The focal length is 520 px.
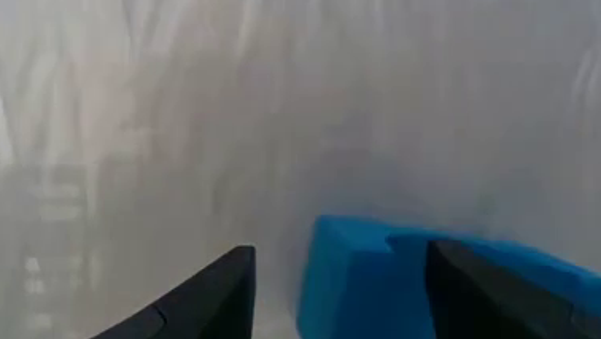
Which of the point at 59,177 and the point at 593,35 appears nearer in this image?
the point at 59,177

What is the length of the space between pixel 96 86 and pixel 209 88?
0.025m

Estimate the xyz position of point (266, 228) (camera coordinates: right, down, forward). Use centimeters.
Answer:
(-0.8, 1.4, 12.4)

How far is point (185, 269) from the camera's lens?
0.396ft

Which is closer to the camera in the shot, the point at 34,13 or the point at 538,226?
the point at 34,13

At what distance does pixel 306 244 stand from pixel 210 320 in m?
0.060

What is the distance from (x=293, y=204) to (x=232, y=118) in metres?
0.025

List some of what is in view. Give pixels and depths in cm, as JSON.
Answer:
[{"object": "blue notched block", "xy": [366, 301], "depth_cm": 10.8}]

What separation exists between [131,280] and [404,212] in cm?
6.9

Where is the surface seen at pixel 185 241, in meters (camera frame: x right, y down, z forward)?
(-0.027, 0.017, 0.120)

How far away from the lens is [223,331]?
0.074m

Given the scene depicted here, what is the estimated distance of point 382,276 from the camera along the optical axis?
0.108 metres

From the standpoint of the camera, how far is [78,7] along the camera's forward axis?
109mm

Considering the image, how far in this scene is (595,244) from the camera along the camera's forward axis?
0.144 m

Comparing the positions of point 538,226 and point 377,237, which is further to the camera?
point 538,226

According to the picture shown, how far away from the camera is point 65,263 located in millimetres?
115

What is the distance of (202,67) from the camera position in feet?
0.381

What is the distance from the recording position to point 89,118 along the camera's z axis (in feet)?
0.368
